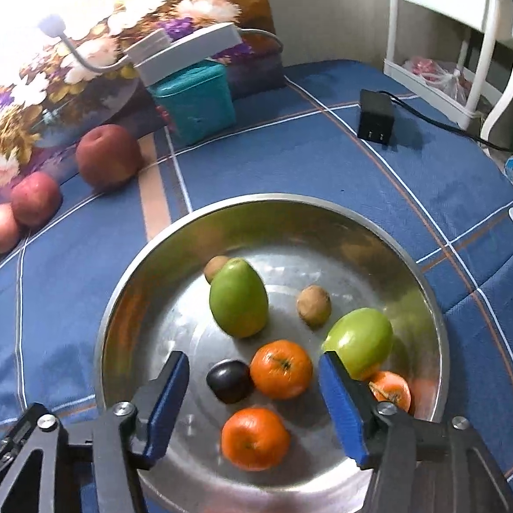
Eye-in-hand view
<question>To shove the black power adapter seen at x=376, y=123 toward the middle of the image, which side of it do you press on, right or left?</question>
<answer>right</answer>
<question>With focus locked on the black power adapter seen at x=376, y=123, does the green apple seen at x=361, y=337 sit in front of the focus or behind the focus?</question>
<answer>in front of the focus</answer>
